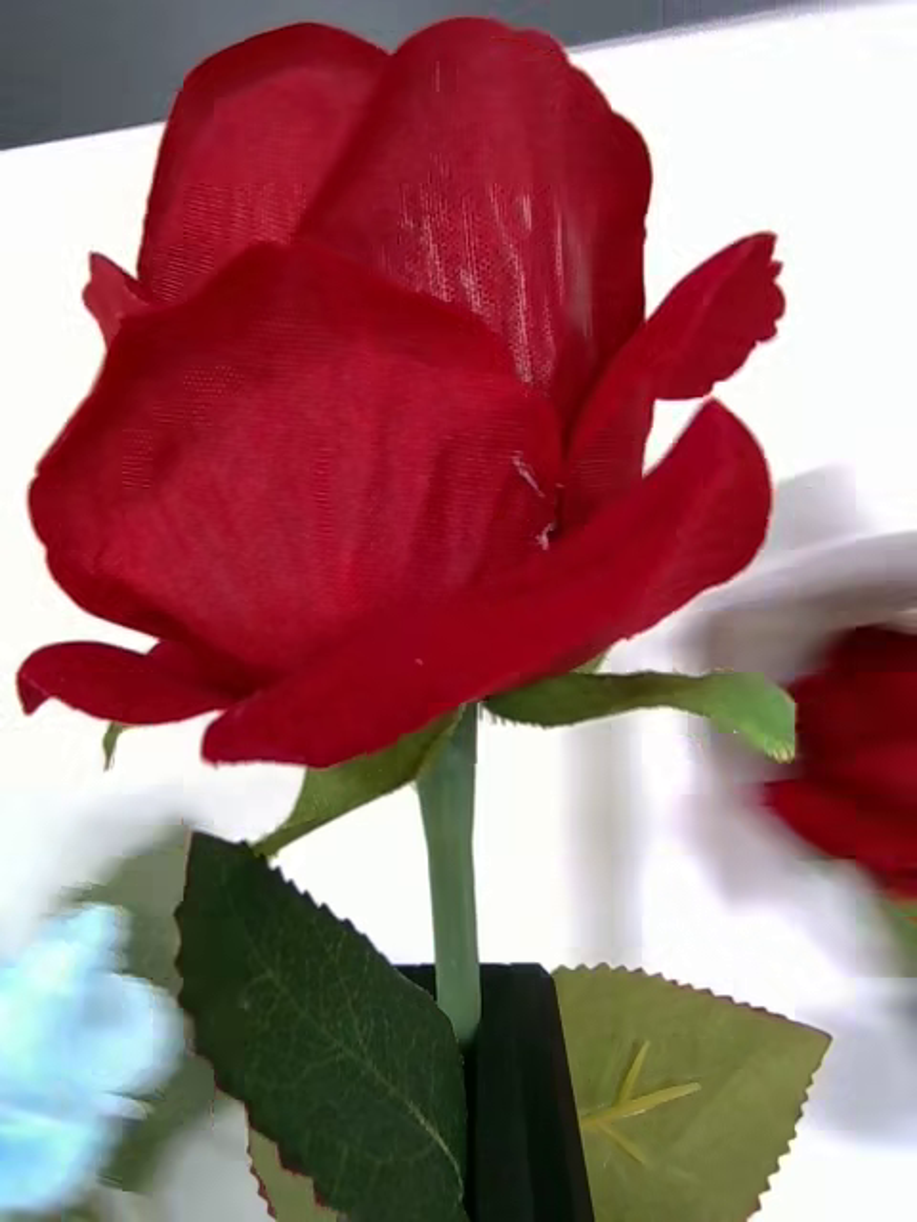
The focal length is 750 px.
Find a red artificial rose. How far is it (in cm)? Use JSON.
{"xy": [854, 778], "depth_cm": 20.3}
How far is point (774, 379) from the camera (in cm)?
24.7
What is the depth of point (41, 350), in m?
0.29
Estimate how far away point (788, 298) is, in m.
0.25
